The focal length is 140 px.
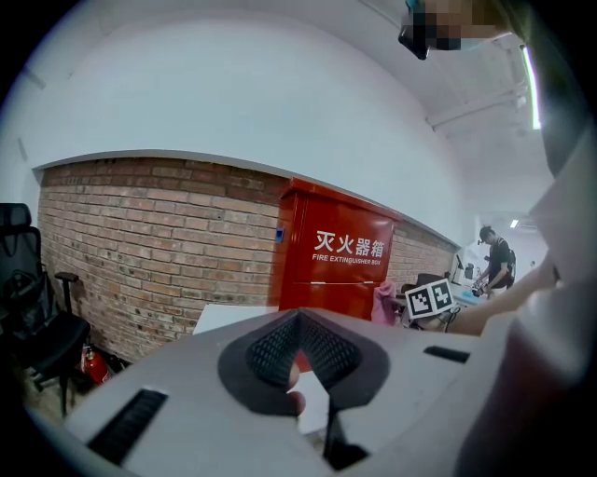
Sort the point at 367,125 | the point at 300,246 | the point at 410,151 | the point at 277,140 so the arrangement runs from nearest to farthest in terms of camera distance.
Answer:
1. the point at 300,246
2. the point at 277,140
3. the point at 367,125
4. the point at 410,151

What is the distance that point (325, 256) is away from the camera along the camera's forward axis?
319 mm

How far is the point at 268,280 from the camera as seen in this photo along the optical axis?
0.723m

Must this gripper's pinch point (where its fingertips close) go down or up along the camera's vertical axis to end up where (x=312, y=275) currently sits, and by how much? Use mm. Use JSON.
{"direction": "down", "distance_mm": 30}

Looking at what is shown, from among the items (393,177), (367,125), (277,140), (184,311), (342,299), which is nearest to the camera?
(342,299)

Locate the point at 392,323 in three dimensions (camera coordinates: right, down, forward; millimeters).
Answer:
(286, 257, 339)

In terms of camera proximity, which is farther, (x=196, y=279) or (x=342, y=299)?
(x=196, y=279)

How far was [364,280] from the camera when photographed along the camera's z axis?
365 mm

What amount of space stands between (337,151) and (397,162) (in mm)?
543

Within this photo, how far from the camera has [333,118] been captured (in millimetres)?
603

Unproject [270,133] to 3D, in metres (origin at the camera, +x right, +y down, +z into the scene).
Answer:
(-0.112, -0.451, 0.516)

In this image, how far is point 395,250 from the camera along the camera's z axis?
41.27 inches

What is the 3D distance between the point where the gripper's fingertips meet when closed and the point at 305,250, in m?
0.197

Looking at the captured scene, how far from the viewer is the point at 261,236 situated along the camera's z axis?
697 mm

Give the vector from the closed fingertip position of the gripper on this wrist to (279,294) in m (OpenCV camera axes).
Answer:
(-0.048, 0.073, 0.192)

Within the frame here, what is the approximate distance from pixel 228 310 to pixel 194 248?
1.131ft

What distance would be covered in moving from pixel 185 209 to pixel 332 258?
68.7 cm

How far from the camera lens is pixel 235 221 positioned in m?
0.649

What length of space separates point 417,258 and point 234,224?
1.696 m

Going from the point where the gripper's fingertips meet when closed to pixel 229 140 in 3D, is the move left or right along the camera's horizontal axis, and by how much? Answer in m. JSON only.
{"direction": "left", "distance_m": 0.278}

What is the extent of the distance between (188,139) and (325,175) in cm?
61.2

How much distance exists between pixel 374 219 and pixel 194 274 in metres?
0.789

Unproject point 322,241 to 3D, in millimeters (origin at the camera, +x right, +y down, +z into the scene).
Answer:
(57, 7, 314)

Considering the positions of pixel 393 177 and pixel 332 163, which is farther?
pixel 393 177

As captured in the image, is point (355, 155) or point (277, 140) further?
point (355, 155)

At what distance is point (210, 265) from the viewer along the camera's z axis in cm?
62.0

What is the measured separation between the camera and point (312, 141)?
0.581 metres
